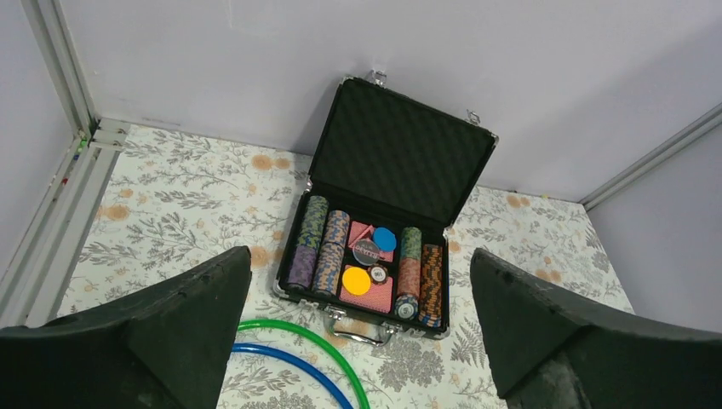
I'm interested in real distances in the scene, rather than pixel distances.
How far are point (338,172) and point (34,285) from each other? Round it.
approx. 47 cm
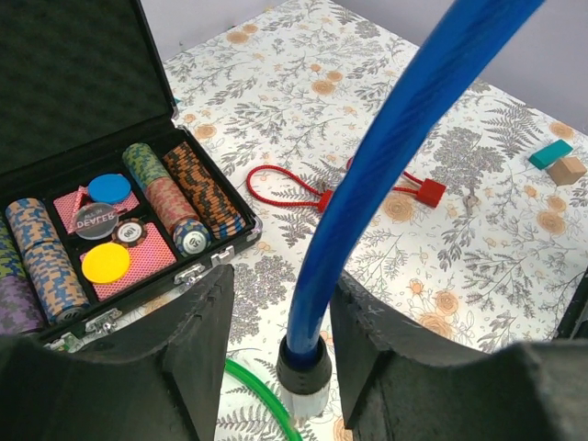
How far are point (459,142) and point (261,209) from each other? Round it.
approx. 35 cm
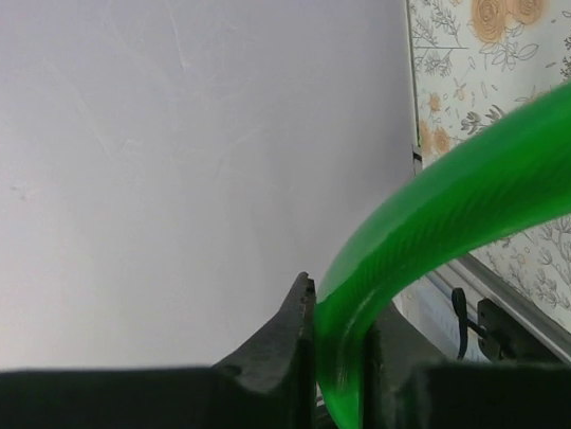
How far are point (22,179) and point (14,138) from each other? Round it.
approx. 4 cm
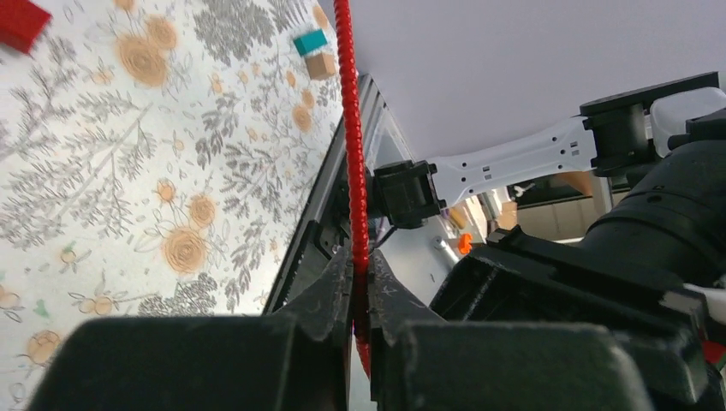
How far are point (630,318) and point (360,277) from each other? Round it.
approx. 9 cm
